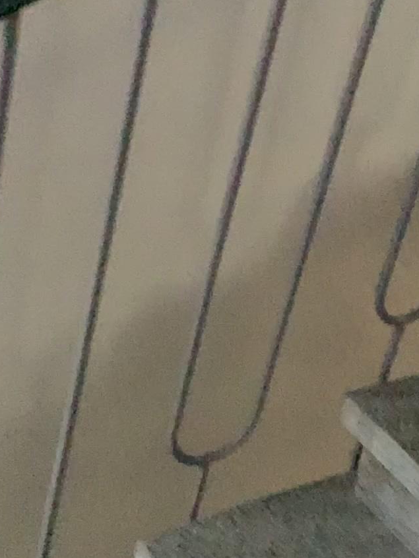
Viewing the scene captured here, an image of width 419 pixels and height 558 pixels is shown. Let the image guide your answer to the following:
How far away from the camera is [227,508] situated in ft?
5.02

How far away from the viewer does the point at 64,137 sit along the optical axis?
1519mm

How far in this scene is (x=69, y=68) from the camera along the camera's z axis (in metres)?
1.48

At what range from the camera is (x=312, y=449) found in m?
2.36

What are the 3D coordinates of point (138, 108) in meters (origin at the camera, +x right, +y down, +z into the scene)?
(-0.11, -0.26, 1.58)

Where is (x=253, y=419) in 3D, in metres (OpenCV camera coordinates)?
(0.06, 0.20, 1.52)

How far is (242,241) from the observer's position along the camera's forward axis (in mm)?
1952

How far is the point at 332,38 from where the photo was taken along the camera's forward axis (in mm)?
1825

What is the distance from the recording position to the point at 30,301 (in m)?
1.62

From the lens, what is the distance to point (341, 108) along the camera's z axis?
5.15 ft

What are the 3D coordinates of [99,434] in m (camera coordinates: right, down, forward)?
(-0.20, 0.28, 1.92)

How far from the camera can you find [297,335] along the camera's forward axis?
2.24m
